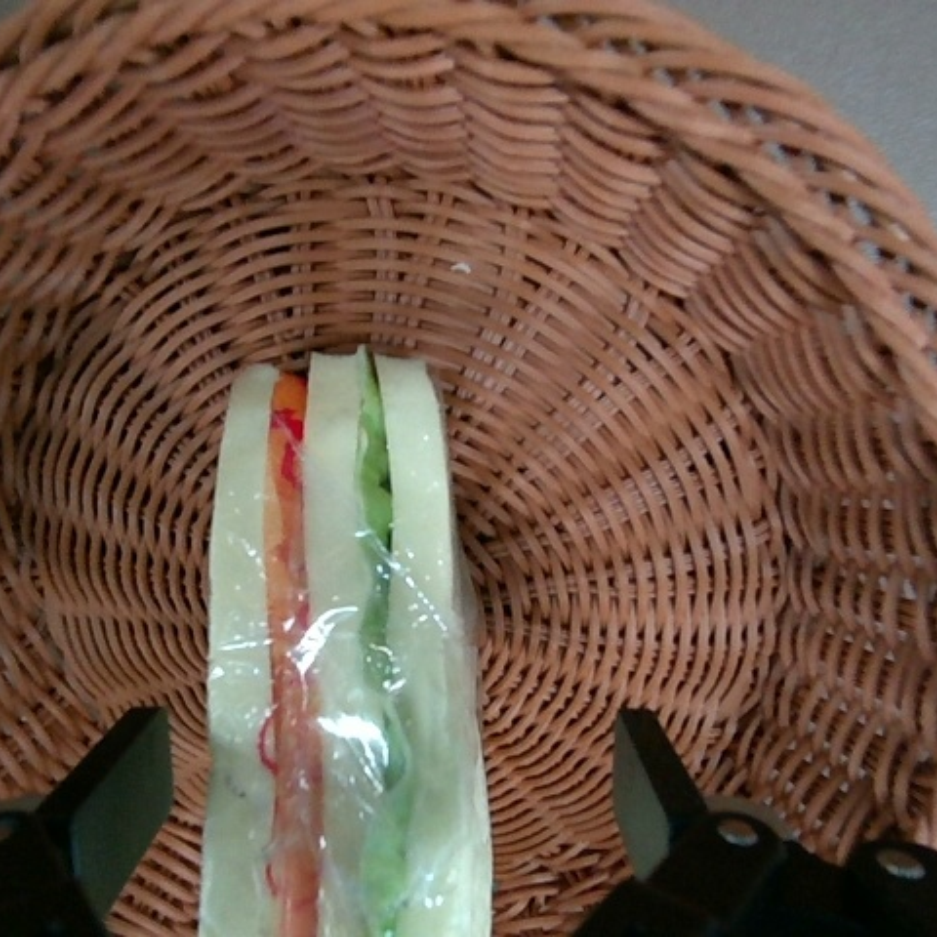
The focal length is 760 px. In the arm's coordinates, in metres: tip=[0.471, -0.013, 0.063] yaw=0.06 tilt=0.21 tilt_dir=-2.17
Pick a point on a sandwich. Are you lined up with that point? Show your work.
Sandwich: pixel (344, 666)
Spot straight below the gripper: (398, 721)
Error right in the image ≈ -0.007 m
Error up in the image ≈ 0.023 m
Image right, in the arm's axes = (cos(yaw), sin(yaw)) = (cos(0.06), sin(0.06)) = (0.998, 0.060)
Image up, in the arm's axes = (-sin(yaw), cos(yaw)) = (-0.060, 0.998)
Move = error right × image right + error up × image up = -0.007 × (0.998, 0.060) + 0.023 × (-0.060, 0.998) = (-0.008, 0.023) m
New position = tip + move = (0.471, -0.013) + (-0.008, 0.023) = (0.463, 0.010) m
Distance to move = √((-0.008)² + 0.023²) = 0.024 m
Lined up (within 0.02 m)? 0.024 ≥ 0.02, so no
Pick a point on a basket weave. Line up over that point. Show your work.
Basket weave: pixel (703, 490)
Spot straight below the gripper: (398, 721)
Error right in the image ≈ 0.069 m
Error up in the image ≈ 0.038 m
Image right, in the arm's axes = (cos(yaw), sin(yaw)) = (cos(0.06), sin(0.06)) = (0.998, 0.060)
Image up, in the arm's axes = (-sin(yaw), cos(yaw)) = (-0.060, 0.998)
Move = error right × image right + error up × image up = 0.069 × (0.998, 0.060) + 0.038 × (-0.060, 0.998) = (0.067, 0.042) m
New position = tip + move = (0.471, -0.013) + (0.067, 0.042) = (0.538, 0.029) m
Distance to move = √(0.067² + 0.042²) = 0.079 m
Lined up before the move (within 0.02 m)? 0.079 ≥ 0.02, so no
